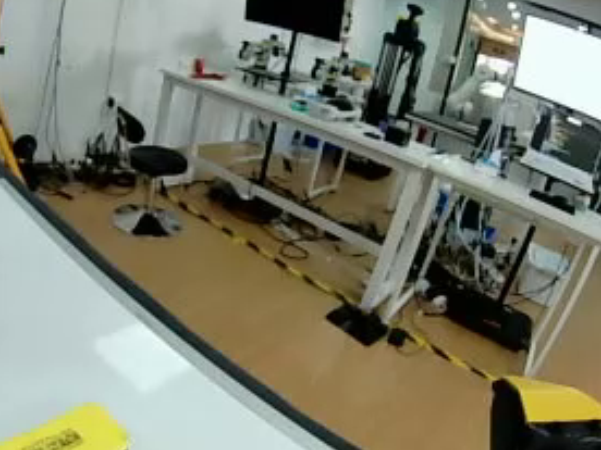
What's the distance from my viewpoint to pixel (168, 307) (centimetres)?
174.6 cm
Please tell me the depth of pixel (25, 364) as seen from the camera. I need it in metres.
0.346 m
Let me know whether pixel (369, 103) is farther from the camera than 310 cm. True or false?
true
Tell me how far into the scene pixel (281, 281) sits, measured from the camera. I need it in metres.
2.159 m
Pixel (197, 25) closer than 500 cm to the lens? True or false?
true
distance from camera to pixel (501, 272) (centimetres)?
265.0 cm
